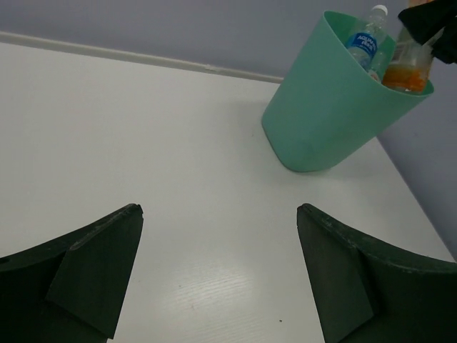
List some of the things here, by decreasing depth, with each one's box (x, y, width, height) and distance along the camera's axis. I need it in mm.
- clear plastic water bottle: [346, 5, 42, 65], 498 mm
- green trash bin: [262, 11, 171, 161], 485 mm

